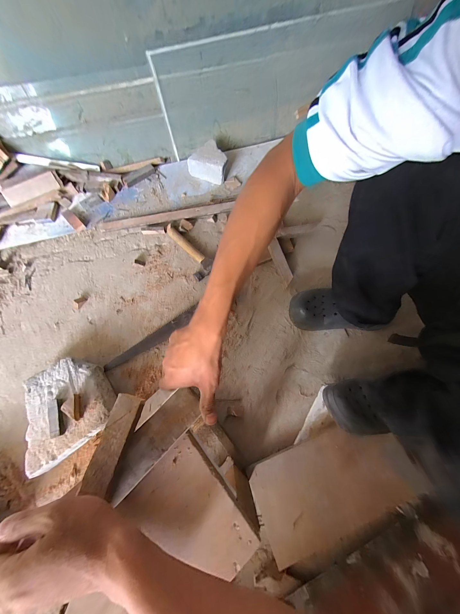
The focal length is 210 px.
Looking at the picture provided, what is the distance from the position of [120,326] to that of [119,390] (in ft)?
0.579

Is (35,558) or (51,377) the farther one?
(51,377)

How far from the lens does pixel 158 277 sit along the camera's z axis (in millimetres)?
660

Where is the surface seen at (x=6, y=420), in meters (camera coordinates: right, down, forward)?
(-0.574, 0.292, 0.532)

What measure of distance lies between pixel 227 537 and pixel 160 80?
117.1 cm

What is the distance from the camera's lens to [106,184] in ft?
2.408

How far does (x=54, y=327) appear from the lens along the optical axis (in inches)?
24.11

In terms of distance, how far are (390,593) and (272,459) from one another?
0.860ft

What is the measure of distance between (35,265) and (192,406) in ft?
2.465

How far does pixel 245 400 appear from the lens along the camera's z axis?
537 mm

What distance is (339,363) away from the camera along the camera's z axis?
56.5cm

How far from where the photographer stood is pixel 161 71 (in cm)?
69.5

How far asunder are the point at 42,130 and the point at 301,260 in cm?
98.9

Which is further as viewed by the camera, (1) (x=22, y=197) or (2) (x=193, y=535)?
(1) (x=22, y=197)

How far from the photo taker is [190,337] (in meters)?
0.269

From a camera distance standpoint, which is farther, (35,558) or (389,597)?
(389,597)

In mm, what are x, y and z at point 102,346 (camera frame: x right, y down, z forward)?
(-361, 113, 590)

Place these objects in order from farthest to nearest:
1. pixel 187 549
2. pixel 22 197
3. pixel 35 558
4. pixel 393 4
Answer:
pixel 393 4 → pixel 22 197 → pixel 187 549 → pixel 35 558

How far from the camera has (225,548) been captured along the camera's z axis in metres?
0.279

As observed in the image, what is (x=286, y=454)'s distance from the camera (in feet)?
1.573

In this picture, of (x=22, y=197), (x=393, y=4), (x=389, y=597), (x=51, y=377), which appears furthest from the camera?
(x=393, y=4)

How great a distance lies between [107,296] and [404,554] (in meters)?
0.906

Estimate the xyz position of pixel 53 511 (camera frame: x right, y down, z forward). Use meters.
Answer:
(-0.173, 0.201, 0.204)
